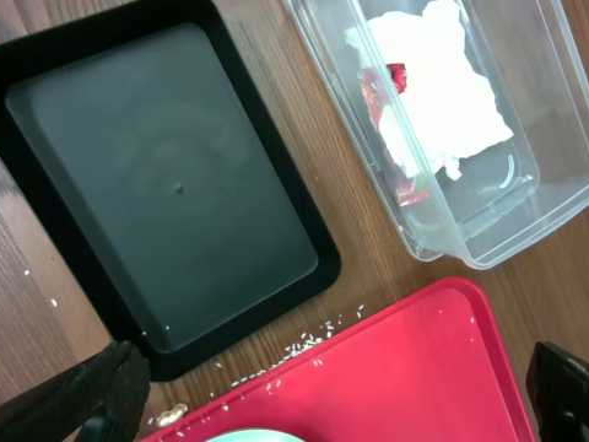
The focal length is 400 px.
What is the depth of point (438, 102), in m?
0.40
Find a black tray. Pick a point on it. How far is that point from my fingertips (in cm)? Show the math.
Where the fingertips would meet: at (334, 363), depth ≈ 9.5 cm
Black tray: at (114, 103), depth ≈ 32.8 cm
Forward = object depth - fingertip depth = 32.8 - 9.5 = 23.3 cm
Right of the fingertips ≈ -18.4 cm
Down from the fingertips ≈ -13.2 cm
Distance = √(forward² + right² + down²) = √(23.3² + (-18.4)² + (-13.2)²) = 32.5 cm
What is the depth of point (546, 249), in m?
0.48
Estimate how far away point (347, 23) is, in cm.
31.2
